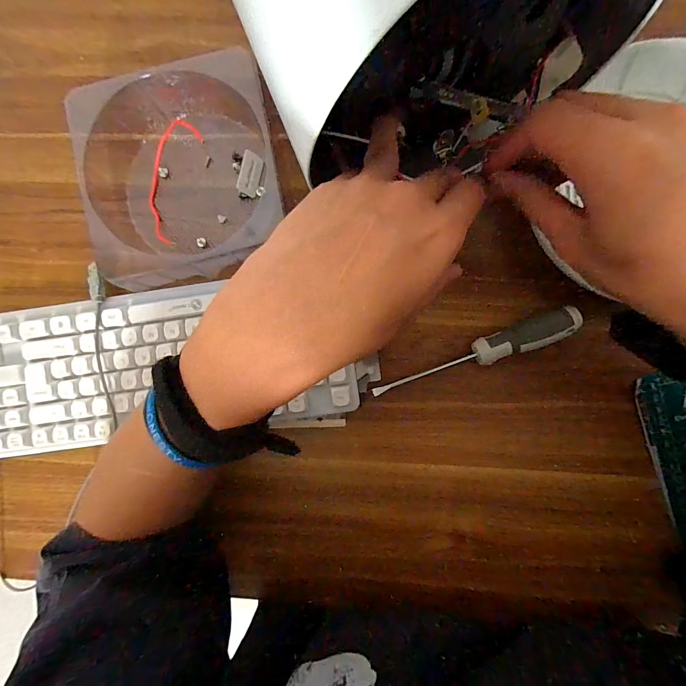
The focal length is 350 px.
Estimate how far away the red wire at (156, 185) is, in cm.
32.7
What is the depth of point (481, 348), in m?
0.29
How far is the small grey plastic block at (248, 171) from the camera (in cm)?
32.1
